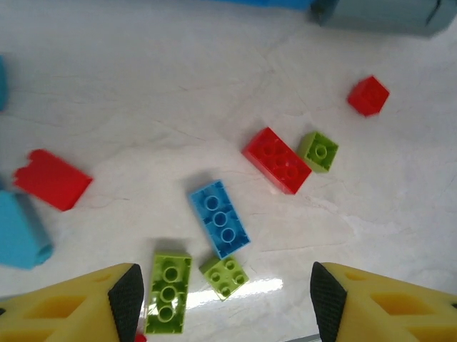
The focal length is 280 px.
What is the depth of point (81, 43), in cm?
24.0
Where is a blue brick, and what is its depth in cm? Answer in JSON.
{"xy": [211, 202], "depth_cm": 24.8}
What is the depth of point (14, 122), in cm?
22.2
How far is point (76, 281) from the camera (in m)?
0.07
